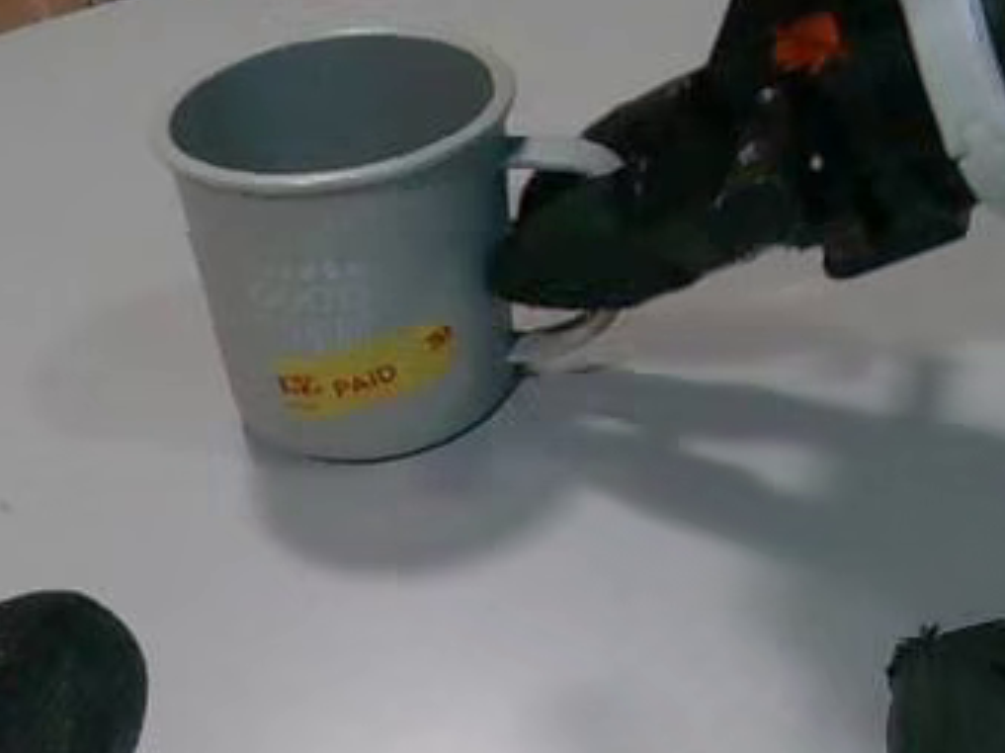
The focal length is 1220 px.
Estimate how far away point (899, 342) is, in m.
0.31
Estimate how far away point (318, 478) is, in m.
0.31
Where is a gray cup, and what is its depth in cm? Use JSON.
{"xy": [342, 294], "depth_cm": 27.8}
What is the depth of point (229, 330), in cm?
29.7
